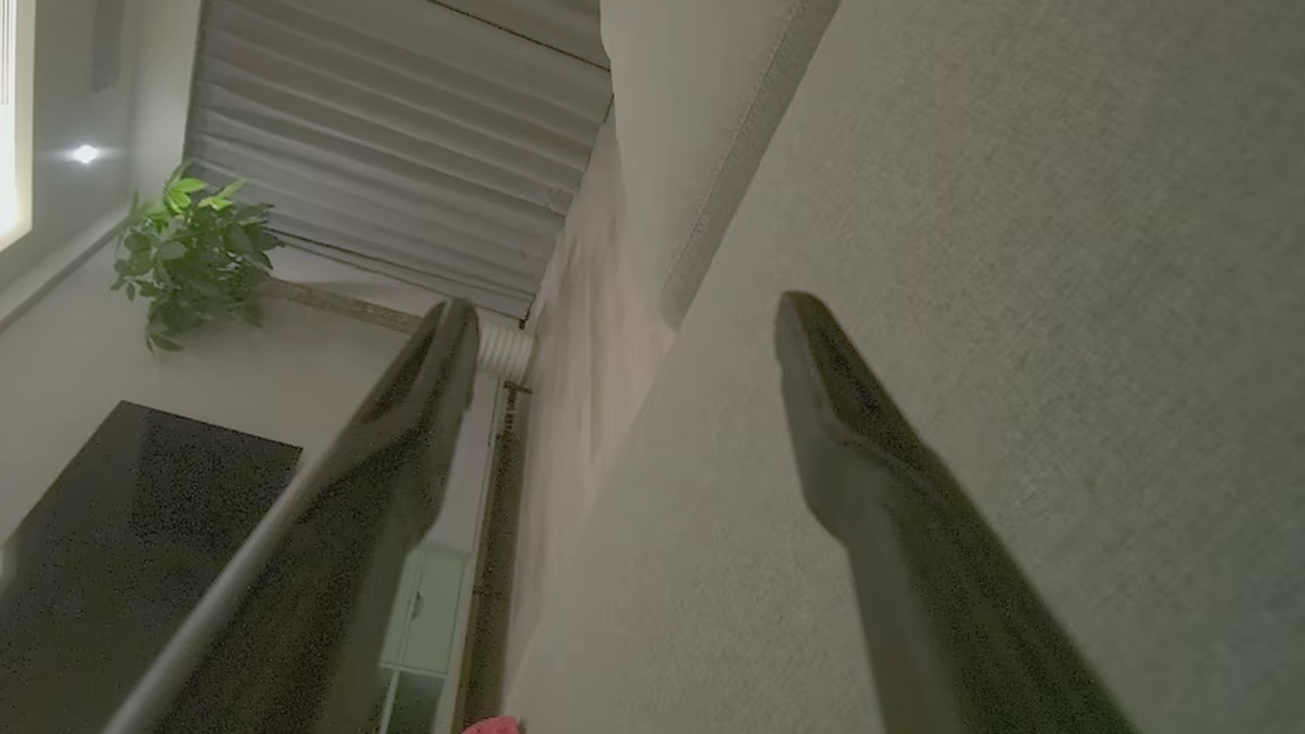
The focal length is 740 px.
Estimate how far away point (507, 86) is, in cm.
388.3
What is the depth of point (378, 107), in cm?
390.8
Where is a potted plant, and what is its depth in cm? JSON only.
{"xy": [200, 240], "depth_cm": 338.1}
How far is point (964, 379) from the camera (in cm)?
20.5
